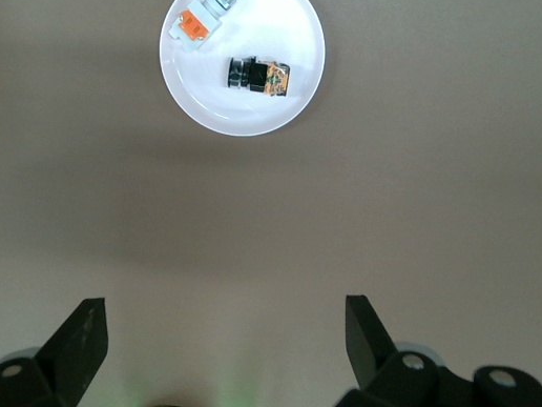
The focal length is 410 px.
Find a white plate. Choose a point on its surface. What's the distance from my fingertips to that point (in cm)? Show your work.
Where the fingertips would meet: at (225, 304), depth ≈ 16.4 cm
White plate: at (229, 107), depth ≈ 48.1 cm
Ahead = object depth − fingertip depth = 48.1 − 16.4 = 31.7 cm
Right of the fingertips ≈ -1.6 cm
Down from the fingertips ≈ -11.7 cm
Distance = √(ahead² + right² + down²) = √(31.7² + (-1.6)² + (-11.7)²) = 33.8 cm
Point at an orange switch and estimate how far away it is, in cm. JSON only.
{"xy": [261, 74], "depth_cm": 44.6}
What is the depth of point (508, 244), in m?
0.509
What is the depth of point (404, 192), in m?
0.500
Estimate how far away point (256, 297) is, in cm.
56.2
